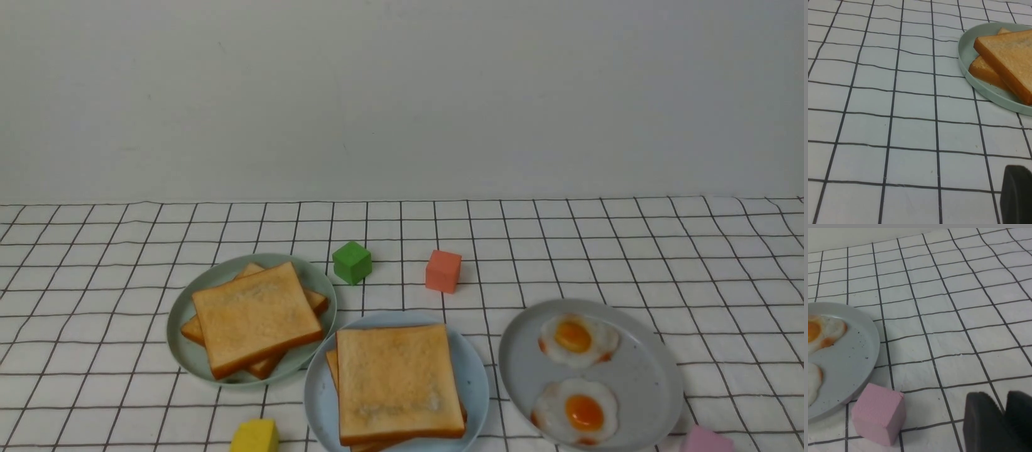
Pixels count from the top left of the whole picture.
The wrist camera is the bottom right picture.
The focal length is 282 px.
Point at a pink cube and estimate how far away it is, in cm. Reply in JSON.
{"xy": [878, 413], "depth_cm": 22.8}
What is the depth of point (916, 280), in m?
0.429
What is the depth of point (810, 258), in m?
0.533
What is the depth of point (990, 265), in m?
0.430
